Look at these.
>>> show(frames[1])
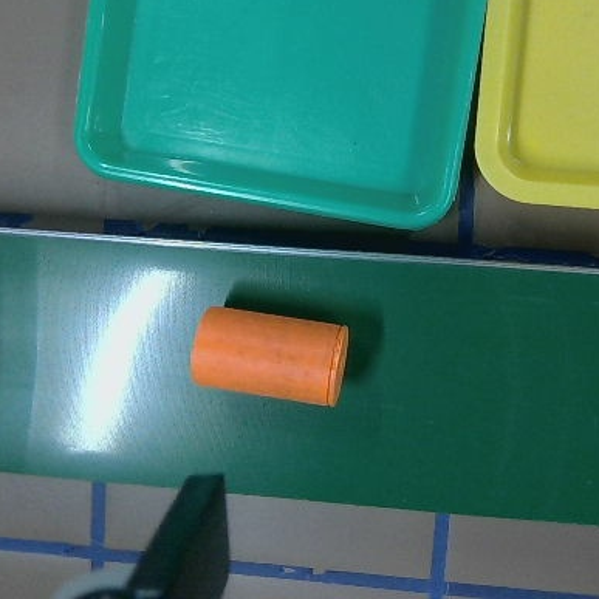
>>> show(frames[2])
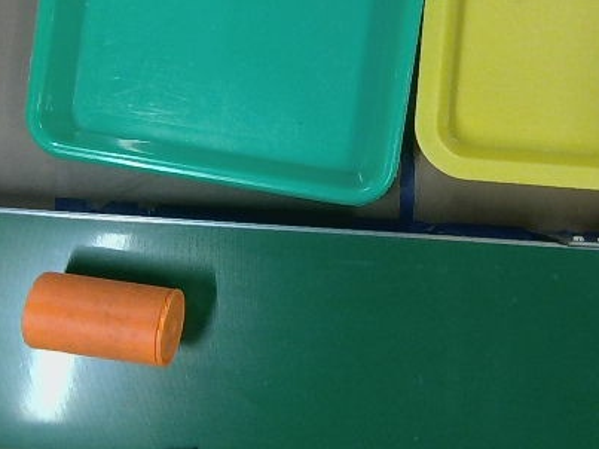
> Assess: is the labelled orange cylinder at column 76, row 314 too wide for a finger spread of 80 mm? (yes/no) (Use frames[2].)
No.
